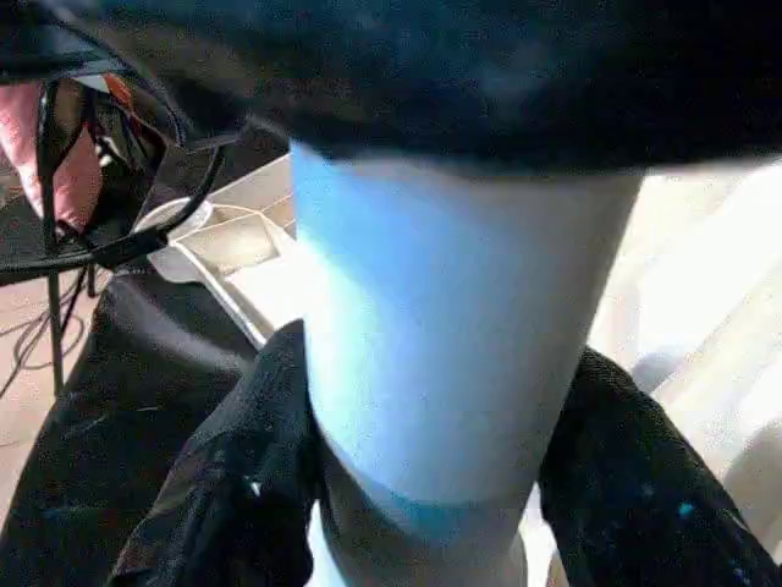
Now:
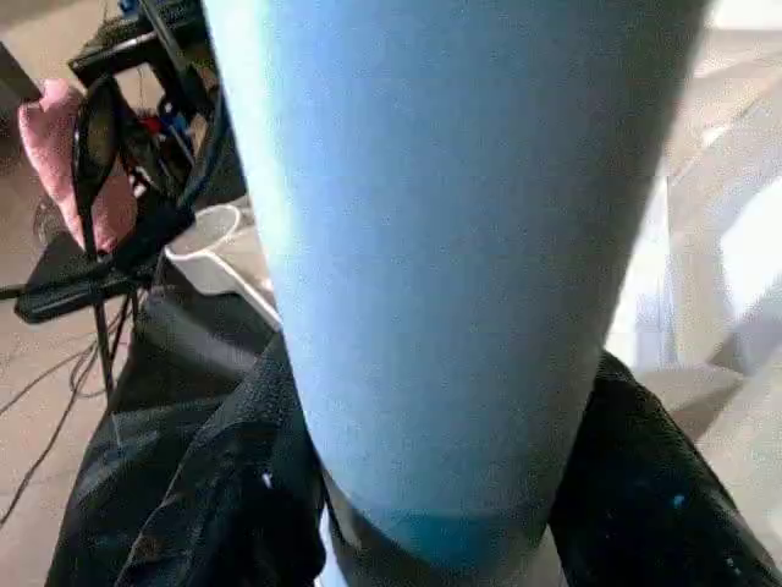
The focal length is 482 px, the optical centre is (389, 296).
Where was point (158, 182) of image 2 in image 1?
[125, 153]
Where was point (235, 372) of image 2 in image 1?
[194, 362]
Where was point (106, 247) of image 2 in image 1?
[66, 218]
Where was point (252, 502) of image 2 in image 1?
on the gripper
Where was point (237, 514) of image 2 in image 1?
on the gripper
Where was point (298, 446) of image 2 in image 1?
on the gripper
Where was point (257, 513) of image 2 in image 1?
on the gripper
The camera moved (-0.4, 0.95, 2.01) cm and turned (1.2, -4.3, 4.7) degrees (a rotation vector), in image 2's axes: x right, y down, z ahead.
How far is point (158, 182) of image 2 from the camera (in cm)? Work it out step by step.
In image 1: (125, 153)
Lens distortion: small
With the camera's turn undone = (125, 153) rotated by (-1.2, 4.3, -4.7) degrees = (162, 189)
Disparity in y = 189 - 182 = 7 px, too small to triangulate
Estimated depth ≈ 87.2 cm
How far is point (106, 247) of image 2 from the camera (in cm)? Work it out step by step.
In image 1: (66, 218)
Lens distortion: small
With the camera's turn undone = (66, 218) rotated by (-1.2, 4.3, -4.7) degrees = (112, 256)
Disparity in y = 256 - 247 = 9 px, too small to triangulate
Estimated depth ≈ 75.0 cm
